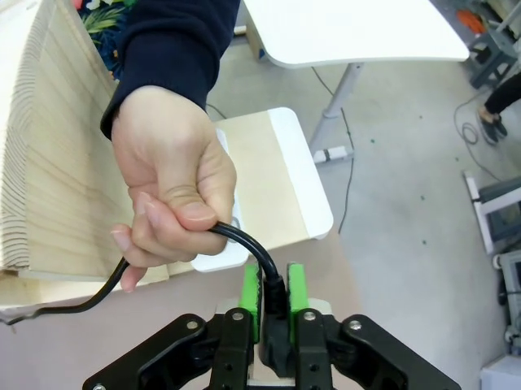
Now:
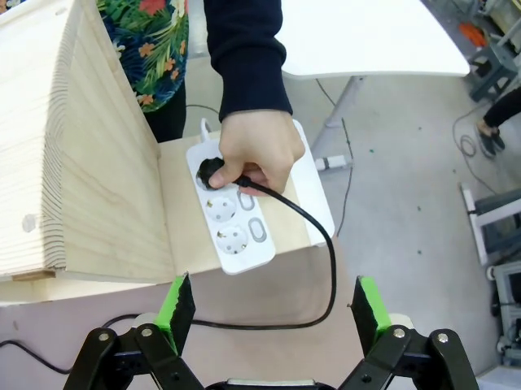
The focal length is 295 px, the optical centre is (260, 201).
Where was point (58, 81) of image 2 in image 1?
[24, 74]
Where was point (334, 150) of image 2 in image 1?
[334, 141]
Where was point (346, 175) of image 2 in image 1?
[347, 166]
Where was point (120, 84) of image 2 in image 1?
[100, 76]
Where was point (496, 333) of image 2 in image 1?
[503, 322]
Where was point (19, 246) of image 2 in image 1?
out of view
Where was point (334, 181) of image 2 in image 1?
[336, 173]
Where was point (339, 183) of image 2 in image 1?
[341, 174]
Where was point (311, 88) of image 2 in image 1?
[308, 78]
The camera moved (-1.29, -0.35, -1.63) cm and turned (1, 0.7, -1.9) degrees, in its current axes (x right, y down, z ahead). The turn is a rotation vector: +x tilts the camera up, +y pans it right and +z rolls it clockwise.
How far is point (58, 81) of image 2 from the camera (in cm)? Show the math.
In image 1: (24, 74)
Lens distortion: too large to triangulate
Depth by eye ≈ 12.2 cm
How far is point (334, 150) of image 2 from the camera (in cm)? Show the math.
In image 1: (334, 141)
Lens distortion: small
With the camera's turn undone = (334, 141) rotated by (-1, -0.7, 1.9) degrees = (332, 149)
Disparity in x = 332 - 334 = -2 px, too small to triangulate
Depth by eye ≈ 152.1 cm
